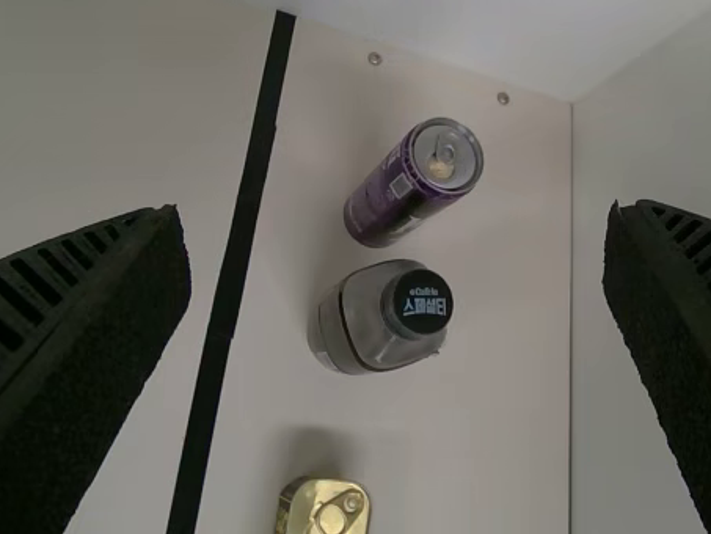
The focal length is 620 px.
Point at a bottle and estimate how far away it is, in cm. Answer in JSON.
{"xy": [382, 319], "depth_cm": 35.9}
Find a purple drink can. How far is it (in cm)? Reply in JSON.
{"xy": [430, 170], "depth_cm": 40.2}
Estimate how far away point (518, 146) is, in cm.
62.6
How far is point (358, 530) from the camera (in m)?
0.41
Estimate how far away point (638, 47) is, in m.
0.58
